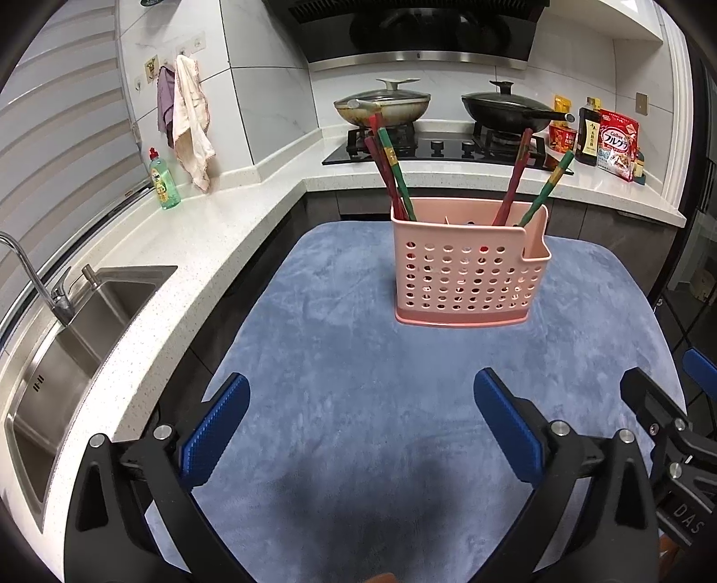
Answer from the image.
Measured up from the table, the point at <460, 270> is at 3.4 in.
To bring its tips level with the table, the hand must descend 6.3 in.
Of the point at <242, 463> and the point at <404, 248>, the point at <404, 248> is higher.
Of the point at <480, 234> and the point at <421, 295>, the point at <421, 295> is lower.
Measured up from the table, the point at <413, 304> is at 1.2 in.
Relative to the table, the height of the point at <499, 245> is 4.9 in.
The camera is 10.7 in above the table.
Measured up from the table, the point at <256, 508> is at 0.0 in.
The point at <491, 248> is 4.7 in above the table.
